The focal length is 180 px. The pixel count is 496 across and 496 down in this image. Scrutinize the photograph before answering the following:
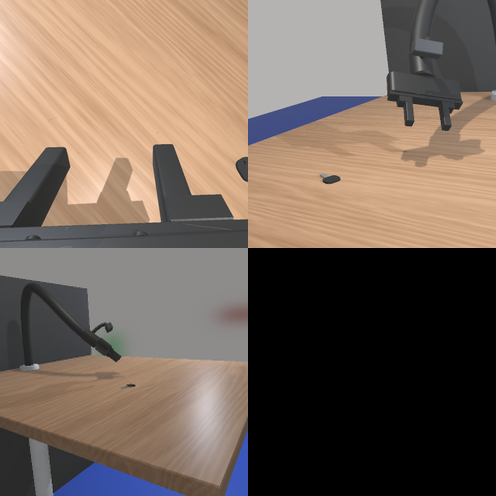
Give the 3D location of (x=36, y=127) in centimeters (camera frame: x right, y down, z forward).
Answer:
(-8.2, 0.3, 17.7)

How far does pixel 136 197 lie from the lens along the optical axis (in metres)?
0.170

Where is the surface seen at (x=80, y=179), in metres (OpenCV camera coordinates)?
(-0.039, 0.051, 0.167)

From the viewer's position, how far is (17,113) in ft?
0.586

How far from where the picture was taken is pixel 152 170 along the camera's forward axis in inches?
7.23

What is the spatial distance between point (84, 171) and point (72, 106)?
68mm

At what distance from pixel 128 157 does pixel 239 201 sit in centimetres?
13.4

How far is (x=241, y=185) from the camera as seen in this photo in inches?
7.80

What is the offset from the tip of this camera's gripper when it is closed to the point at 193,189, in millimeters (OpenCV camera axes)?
(82, 49, 71)

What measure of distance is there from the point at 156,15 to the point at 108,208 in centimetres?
28.1

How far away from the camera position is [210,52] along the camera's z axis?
277mm

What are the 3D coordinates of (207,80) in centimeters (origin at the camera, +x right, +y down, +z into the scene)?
(12.1, -6.3, 25.1)

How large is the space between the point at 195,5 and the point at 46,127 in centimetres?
33.1

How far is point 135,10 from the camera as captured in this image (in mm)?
274

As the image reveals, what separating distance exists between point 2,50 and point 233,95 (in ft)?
0.963

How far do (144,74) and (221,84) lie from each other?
121 mm

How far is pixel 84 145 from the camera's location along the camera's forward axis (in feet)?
0.589

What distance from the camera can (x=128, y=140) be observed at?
19.1 centimetres

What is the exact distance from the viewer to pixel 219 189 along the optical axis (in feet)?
0.626
